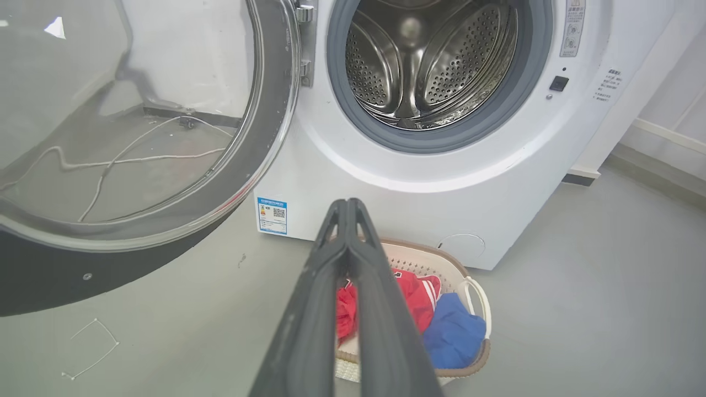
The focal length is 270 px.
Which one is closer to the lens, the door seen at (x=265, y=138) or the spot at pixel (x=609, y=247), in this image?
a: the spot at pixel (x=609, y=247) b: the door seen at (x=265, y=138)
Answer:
b: the door seen at (x=265, y=138)
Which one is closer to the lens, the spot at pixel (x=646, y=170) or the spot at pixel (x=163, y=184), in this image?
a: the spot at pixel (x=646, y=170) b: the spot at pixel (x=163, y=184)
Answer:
b: the spot at pixel (x=163, y=184)
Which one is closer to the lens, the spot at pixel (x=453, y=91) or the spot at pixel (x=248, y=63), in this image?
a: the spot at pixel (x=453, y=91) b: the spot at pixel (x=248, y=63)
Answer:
b: the spot at pixel (x=248, y=63)
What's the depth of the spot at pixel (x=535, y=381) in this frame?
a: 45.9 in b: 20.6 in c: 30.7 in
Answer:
b: 20.6 in
